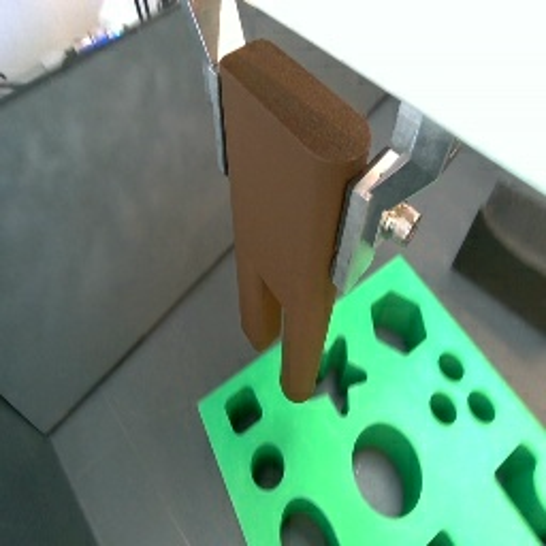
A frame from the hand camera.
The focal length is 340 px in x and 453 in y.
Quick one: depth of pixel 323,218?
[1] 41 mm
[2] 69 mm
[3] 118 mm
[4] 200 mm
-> [3]
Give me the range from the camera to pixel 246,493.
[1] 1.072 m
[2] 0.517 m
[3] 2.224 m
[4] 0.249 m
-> [4]
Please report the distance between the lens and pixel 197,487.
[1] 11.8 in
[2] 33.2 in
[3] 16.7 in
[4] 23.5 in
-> [1]
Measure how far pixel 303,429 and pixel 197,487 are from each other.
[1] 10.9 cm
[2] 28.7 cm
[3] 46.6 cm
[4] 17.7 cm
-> [1]
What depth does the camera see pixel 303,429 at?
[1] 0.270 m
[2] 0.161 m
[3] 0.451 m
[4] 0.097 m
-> [1]
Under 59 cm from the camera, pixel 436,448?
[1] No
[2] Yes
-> [2]
